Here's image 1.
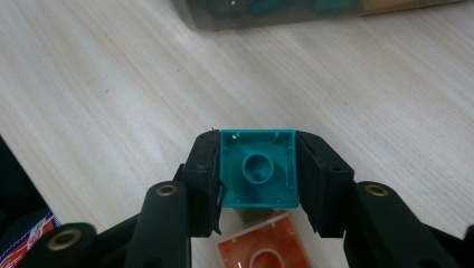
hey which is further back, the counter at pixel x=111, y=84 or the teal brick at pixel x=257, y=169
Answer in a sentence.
The counter is further away.
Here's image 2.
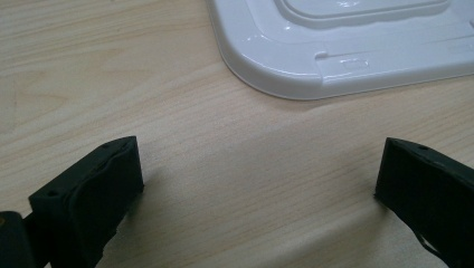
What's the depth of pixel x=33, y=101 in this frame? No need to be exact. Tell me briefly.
Maybe 118 mm.
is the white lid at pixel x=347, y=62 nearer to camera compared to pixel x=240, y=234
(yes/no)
No
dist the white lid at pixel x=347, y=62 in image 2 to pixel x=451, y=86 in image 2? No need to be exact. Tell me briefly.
Around 56 mm, point to point.
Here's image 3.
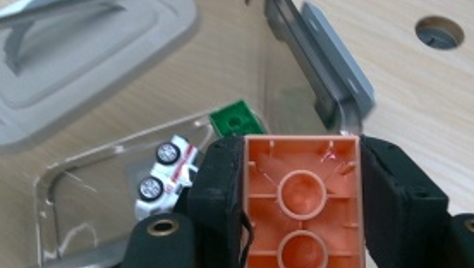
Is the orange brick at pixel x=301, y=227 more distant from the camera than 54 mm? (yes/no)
Yes
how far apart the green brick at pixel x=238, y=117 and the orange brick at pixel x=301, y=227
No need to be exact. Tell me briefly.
Close to 213 mm.
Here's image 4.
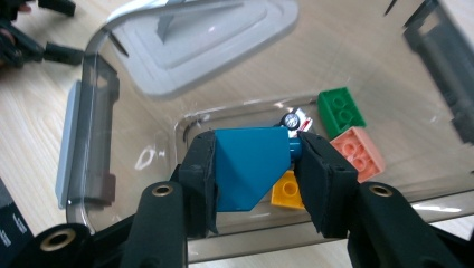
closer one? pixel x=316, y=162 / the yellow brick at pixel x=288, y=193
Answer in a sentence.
It looks like pixel x=316, y=162 is nearer.
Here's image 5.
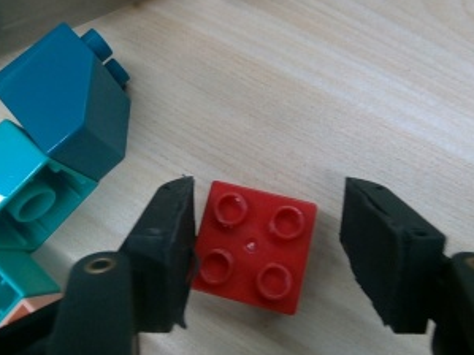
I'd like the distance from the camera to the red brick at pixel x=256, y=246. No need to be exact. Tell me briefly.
90 mm.
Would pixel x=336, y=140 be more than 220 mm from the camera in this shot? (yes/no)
No
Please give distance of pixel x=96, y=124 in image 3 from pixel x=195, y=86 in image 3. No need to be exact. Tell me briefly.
Best guess: 95 mm.
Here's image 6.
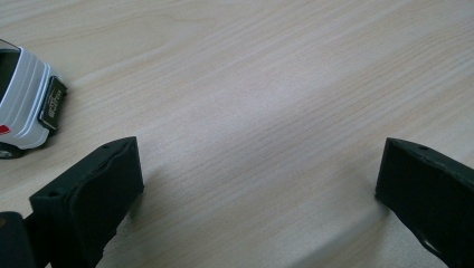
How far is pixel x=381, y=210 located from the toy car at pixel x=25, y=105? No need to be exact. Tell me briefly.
approx 146 mm
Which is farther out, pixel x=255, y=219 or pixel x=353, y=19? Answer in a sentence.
Pixel x=353, y=19, it's more distant.
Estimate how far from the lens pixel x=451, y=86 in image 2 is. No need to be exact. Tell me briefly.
120 mm or so.
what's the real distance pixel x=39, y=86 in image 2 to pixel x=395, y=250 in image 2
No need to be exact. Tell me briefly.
About 175 mm apart.
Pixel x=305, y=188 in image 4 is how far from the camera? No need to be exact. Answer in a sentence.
That's 90 mm.
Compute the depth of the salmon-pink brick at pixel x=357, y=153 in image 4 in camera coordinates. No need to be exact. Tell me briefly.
Estimated at 227 mm.
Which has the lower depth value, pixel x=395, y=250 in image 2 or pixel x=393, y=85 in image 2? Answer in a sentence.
Pixel x=395, y=250 in image 2 sits closer.
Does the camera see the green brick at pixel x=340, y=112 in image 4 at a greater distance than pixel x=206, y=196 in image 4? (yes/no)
Yes
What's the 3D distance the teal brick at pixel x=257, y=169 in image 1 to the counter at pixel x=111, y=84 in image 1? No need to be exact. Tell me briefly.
Roughly 100 mm.
